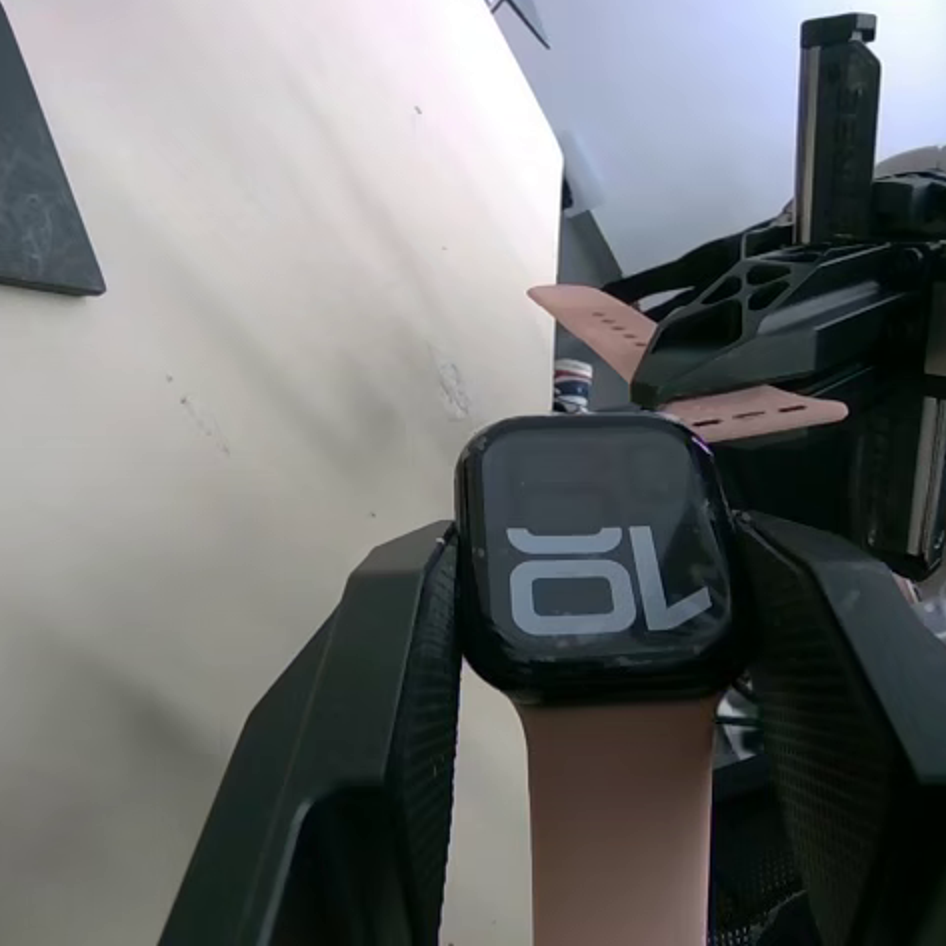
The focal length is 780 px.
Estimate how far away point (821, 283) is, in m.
0.131
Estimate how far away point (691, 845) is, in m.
0.091
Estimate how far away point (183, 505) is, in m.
0.125
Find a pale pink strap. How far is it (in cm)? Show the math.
Pixel: (617, 775)
Edges: (532, 829), (709, 821)
Size in the image = √((709 - 532)² + (829 - 821)²) = 177 px
Actual size ≈ 2.1 cm
Depth = focal length × actual size / size in the image = 780 × 2.1 / 177 = 9.3 cm
